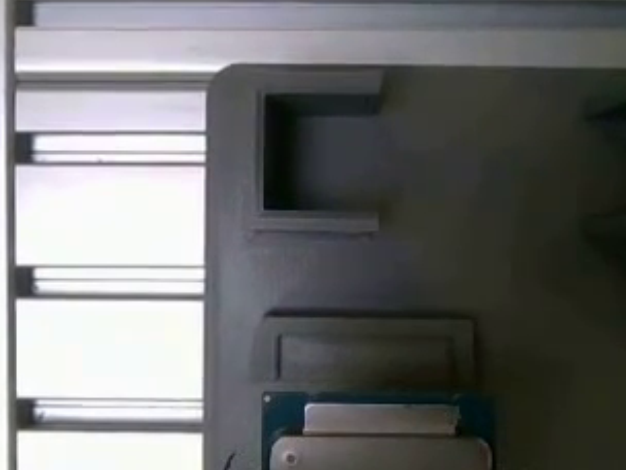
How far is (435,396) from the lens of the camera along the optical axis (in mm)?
162

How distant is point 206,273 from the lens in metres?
0.233

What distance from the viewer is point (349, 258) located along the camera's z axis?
23.2 centimetres

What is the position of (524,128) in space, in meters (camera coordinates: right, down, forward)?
(0.060, -0.030, 0.231)

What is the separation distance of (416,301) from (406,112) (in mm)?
54

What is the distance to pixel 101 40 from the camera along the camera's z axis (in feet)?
0.786

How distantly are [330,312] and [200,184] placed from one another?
0.053 metres

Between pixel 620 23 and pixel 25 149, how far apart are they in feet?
0.586

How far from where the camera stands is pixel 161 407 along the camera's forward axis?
0.791ft

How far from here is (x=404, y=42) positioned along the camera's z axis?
0.237m

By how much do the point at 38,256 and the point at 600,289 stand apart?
0.164 metres

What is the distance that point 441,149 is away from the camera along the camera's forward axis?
231 mm

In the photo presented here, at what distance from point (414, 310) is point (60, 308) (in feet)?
0.342

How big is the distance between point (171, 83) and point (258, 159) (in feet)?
0.198

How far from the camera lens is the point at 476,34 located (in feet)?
0.776

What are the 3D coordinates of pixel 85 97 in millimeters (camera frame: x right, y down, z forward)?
(-67, -40, 240)

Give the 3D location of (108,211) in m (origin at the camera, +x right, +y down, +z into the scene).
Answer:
(-0.060, -0.007, 0.240)

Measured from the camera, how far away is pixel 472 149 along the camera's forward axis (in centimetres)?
23.1
